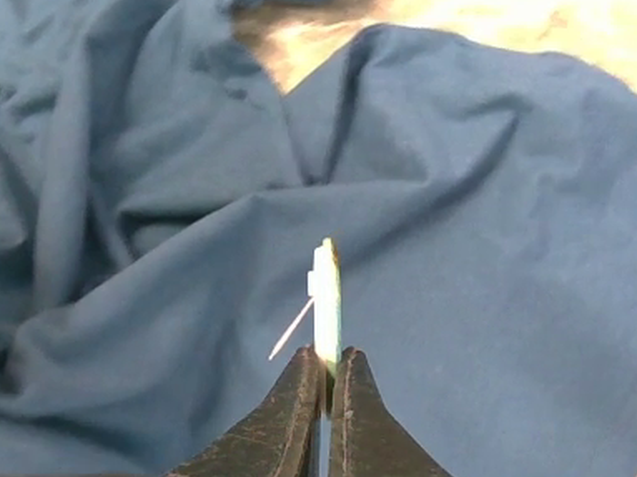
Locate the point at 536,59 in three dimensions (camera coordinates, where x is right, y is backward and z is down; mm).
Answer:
(99, -296, -81)

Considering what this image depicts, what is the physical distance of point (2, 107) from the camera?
1.125 ft

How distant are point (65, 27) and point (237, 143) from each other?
117 mm

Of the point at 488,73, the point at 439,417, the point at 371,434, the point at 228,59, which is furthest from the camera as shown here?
the point at 228,59

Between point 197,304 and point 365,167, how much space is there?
3.83 inches

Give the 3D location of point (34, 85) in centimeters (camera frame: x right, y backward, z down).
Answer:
(-14.3, -34.2, -7.7)

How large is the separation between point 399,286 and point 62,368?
0.14 metres

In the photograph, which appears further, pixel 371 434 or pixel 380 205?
pixel 380 205

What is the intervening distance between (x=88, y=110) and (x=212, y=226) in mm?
85

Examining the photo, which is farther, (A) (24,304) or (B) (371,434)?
(A) (24,304)

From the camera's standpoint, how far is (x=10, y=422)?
0.767ft

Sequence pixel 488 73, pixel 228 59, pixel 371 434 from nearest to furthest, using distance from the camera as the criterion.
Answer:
1. pixel 371 434
2. pixel 488 73
3. pixel 228 59

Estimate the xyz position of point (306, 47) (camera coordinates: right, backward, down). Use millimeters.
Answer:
(-5, -330, -94)

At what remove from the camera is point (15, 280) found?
0.29m

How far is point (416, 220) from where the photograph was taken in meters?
0.29

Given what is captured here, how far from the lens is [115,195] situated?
0.32m

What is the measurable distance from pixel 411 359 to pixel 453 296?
0.03 m

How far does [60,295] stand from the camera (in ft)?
0.92

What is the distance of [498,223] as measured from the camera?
0.948ft

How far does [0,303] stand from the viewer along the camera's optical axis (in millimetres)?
277

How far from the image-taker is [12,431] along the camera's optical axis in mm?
232

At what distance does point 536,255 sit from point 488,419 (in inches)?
2.94
